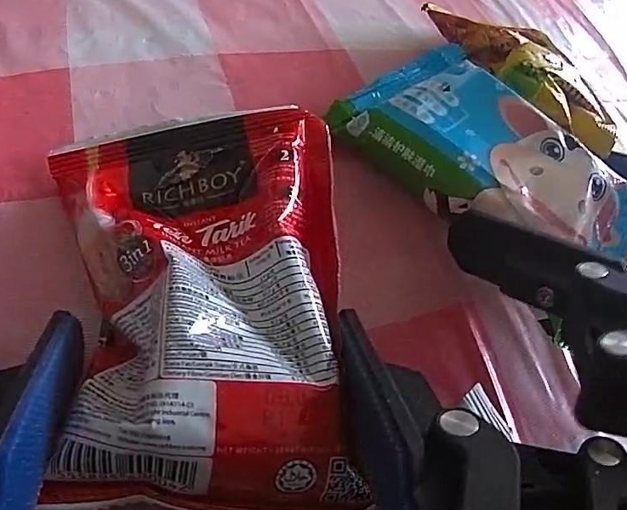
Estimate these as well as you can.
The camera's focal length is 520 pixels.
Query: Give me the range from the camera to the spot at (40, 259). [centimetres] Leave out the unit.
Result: 12.8
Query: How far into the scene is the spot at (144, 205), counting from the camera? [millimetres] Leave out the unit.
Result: 129
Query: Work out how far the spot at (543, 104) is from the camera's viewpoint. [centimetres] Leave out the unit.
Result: 17.4
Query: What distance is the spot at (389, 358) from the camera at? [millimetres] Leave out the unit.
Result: 144
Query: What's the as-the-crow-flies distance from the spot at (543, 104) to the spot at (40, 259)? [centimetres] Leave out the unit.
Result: 17.5
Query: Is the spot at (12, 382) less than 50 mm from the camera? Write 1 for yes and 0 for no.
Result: 0
